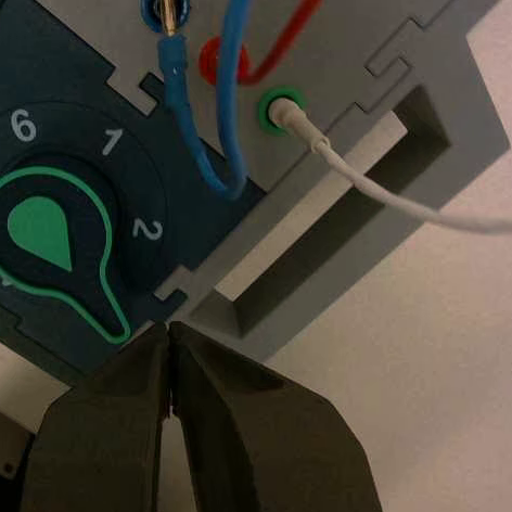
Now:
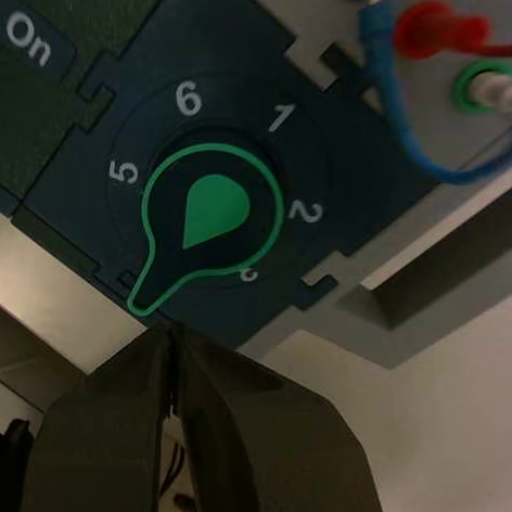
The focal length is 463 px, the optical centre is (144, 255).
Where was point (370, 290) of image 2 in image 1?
[230, 298]
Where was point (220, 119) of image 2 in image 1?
[56, 145]
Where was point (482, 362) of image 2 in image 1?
[356, 362]
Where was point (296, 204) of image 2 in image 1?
[138, 222]
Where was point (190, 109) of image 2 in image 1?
[26, 135]
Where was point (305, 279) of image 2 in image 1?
[157, 294]
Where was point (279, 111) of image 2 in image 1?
[109, 135]
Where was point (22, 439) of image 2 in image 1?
out of view
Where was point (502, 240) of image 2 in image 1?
[326, 247]
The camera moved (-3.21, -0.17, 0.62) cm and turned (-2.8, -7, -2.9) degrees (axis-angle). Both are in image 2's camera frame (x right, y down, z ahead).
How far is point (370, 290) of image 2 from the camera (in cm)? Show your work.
Match in image 1: (230, 298)
Lens distortion: small
With the camera's turn undone = (230, 298) rotated by (2.8, 7, 2.9) degrees = (288, 282)
Disparity in x = 288 − 370 = -82 px
Pixels from centre = 288 − 144 = 144 px
Depth = (focal length × move right − pixels from centre × move ahead) / disparity = (463 × (-3.21) − 144 × 0.62) / (-82) = (-1486.23 − 89.28) / (-82) = -1575.51 / (-82) = 19.2 cm
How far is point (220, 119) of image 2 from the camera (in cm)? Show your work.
Match in image 1: (56, 145)
Lens distortion: small
With the camera's turn undone = (56, 145) rotated by (2.8, 7, 2.9) degrees = (119, 120)
Disparity in x = 119 − 220 = -101 px
Pixels from centre = 119 − 144 = -25 px
Depth = (focal length × move right − pixels from centre × move ahead) / disparity = (463 × (-3.21) − (-25) × 0.62) / (-101) = (-1486.23 − (-15.5)) / (-101) = -1470.73 / (-101) = 14.6 cm
